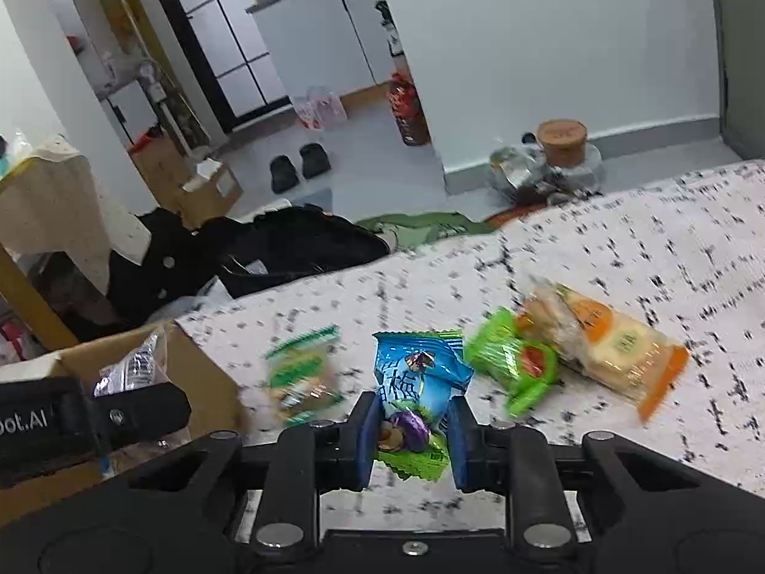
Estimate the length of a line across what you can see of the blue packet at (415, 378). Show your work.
Actual size ≈ 3.1 cm
Edges: (376, 380), (471, 377)
Size in the image = √((471 − 376)² + (380 − 377)²) = 95 px
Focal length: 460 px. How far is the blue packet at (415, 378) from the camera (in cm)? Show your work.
Depth = focal length × actual size / size in the image = 460 × 3.1 / 95 = 15.0 cm
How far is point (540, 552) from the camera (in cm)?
5.2
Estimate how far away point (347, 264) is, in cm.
105.2
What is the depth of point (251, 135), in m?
2.710
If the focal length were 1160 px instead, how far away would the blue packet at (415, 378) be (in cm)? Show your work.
Depth = focal length × actual size / size in the image = 1160 × 3.1 / 95 = 37.9 cm
